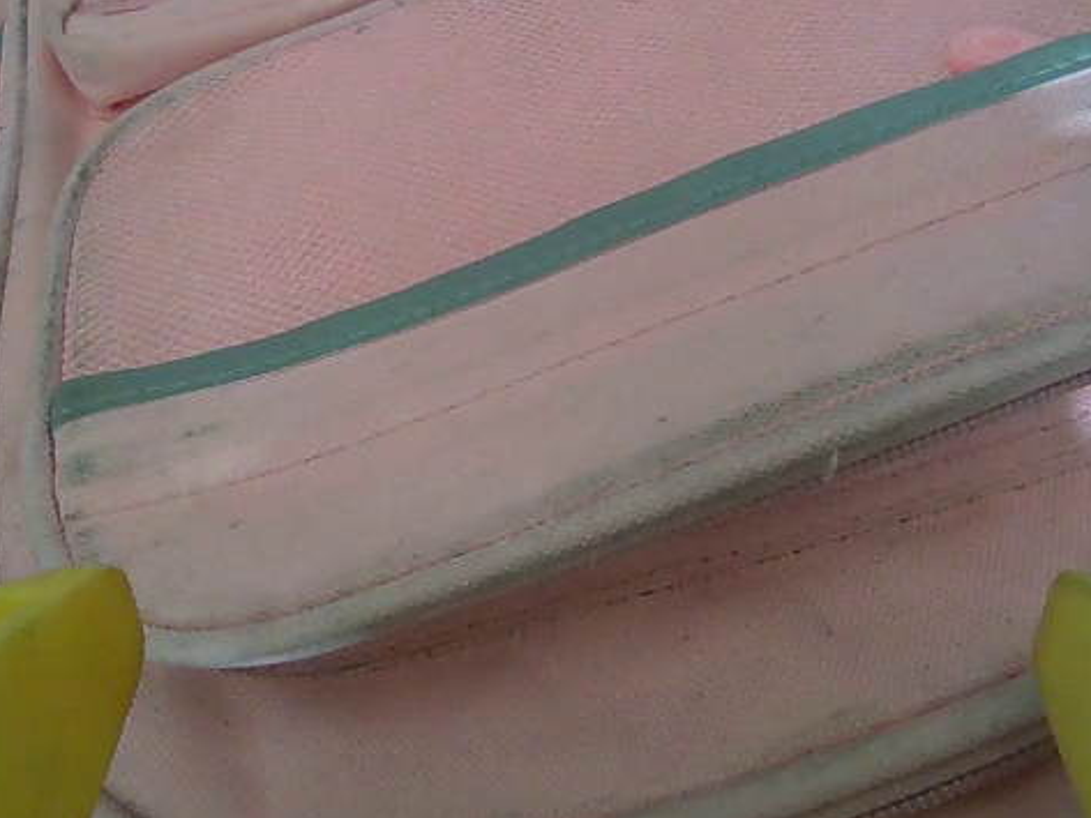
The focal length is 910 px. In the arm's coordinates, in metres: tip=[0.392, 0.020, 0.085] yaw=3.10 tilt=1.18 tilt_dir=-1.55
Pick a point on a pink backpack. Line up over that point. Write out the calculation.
Pink backpack: at (801, 247)
Going straight down, the gripper lands at: (629, 745)
Gap right in the picture ≈ 0.031 m
Gap up in the picture ≈ 0.060 m
Picture right, in the arm's axes = (cos(yaw), sin(yaw)) = (cos(3.10), sin(3.10)) = (-0.999, 0.042)
Picture up, in the arm's axes = (-sin(yaw), cos(yaw)) = (-0.042, -0.999)
Move = gap right × picture right + gap up × picture up = 0.031 × (-0.999, 0.042) + 0.060 × (-0.042, -0.999) = (-0.033, -0.059) m
Goal = tip + move = (0.392, 0.020) + (-0.033, -0.059) = (0.359, -0.039) m
Distance to move = √((-0.033)² + (-0.059)²) = 0.068 m
Lined up before moving (within 0.02 m)? 0.068 ≥ 0.02, so no
